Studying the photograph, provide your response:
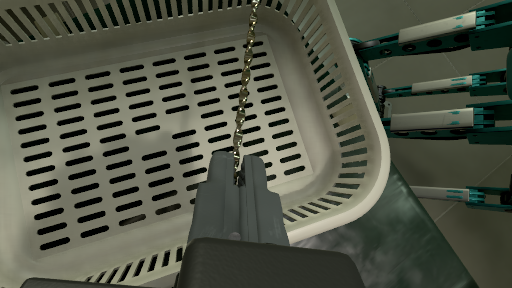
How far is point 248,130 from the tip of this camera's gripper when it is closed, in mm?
148

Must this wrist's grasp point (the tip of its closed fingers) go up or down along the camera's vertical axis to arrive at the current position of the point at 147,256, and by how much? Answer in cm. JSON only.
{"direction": "down", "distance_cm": 7.2}

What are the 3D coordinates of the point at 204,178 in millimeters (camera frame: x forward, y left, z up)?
(281, 47, -32)

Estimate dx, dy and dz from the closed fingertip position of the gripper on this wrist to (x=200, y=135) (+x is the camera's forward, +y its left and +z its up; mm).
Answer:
(132, 41, 25)

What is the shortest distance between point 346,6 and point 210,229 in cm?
137.4

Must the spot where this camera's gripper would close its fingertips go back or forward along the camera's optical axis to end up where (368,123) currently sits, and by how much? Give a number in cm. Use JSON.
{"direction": "forward", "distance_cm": 9.5}

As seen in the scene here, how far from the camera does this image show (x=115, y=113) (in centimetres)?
27.9

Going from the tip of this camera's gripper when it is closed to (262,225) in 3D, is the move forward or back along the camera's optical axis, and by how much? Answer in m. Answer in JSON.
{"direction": "back", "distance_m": 0.051}

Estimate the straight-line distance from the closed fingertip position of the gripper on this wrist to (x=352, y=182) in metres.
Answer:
0.139

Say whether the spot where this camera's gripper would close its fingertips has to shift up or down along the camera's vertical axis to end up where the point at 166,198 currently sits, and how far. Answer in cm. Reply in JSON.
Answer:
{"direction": "down", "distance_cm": 3.1}

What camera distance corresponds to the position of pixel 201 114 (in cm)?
29.3

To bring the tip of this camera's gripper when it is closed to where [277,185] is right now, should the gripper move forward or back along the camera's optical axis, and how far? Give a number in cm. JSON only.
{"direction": "forward", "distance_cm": 13.4}

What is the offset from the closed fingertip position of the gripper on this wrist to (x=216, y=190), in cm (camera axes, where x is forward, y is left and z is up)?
(-3.9, 0.4, -0.1)

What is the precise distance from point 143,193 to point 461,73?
1460 mm

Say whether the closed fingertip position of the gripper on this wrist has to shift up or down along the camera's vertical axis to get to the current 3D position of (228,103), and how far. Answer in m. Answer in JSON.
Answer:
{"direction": "up", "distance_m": 0.056}

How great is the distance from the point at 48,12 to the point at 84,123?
92 millimetres

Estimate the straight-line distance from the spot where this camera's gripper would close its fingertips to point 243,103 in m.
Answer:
0.042

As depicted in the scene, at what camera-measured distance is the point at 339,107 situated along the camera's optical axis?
10.97 inches

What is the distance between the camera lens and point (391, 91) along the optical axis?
1.052m

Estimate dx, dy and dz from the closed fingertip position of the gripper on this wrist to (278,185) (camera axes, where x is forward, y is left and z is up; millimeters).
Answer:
(134, -33, -23)
